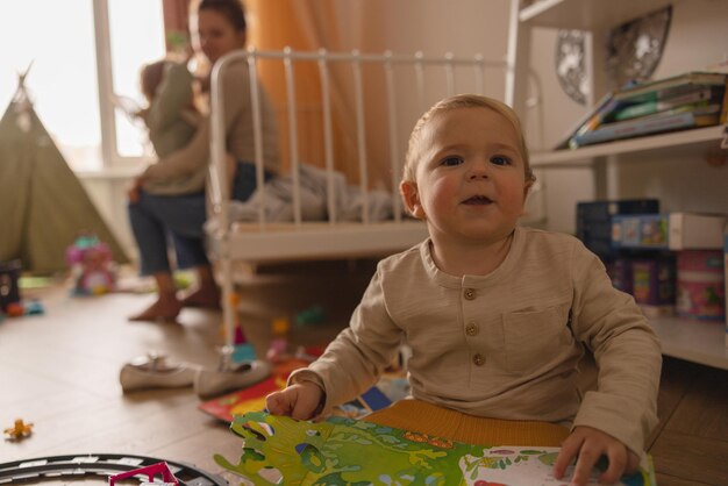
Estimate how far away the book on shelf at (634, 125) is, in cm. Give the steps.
Edges: (574, 137), (718, 113)
Actual size across the line of sight ~ 28.2 cm
Apparent size = sqrt((718 - 574)**2 + (137 - 113)**2) = 146 px
Focal length ~ 620 px
Depth = focal length * actual size / apparent size = 620 * 28.2 / 146 = 119.8 cm
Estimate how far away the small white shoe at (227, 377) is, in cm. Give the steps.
Edges: (193, 384), (270, 373)
Actual size across the line of sight ~ 15.1 cm
Apparent size = sqrt((270 - 193)**2 + (384 - 373)**2) = 78 px
Depth = focal length * actual size / apparent size = 620 * 15.1 / 78 = 120.0 cm
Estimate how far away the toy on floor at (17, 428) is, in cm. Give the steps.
Edges: (4, 430), (33, 430)
Actual size across the line of sight ~ 4.8 cm
Apparent size = 33 - 4 = 29 px
Depth = focal length * actual size / apparent size = 620 * 4.8 / 29 = 102.6 cm
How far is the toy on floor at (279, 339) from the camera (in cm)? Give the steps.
Edges: (283, 316), (274, 362)
Actual size across the line of sight ~ 11.9 cm
Apparent size = sqrt((283 - 274)**2 + (362 - 316)**2) = 47 px
Depth = focal length * actual size / apparent size = 620 * 11.9 / 47 = 157.0 cm
